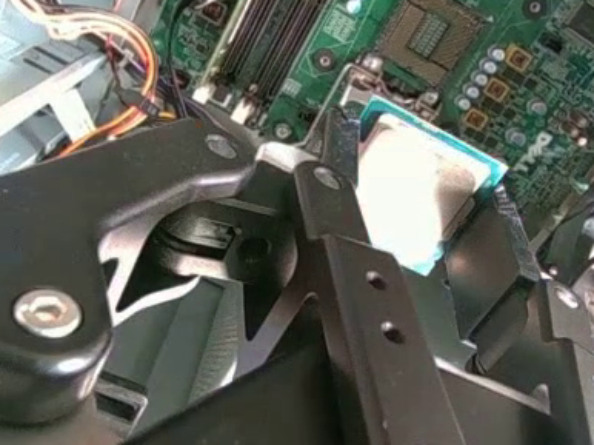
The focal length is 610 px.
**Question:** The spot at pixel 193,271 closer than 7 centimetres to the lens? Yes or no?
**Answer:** no

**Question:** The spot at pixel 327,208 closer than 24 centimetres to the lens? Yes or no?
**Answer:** yes

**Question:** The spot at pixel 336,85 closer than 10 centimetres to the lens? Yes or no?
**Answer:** no

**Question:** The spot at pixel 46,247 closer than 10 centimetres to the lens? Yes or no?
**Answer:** yes

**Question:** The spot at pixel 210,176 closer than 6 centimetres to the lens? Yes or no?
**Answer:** no

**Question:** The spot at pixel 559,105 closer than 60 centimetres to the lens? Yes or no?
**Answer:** yes

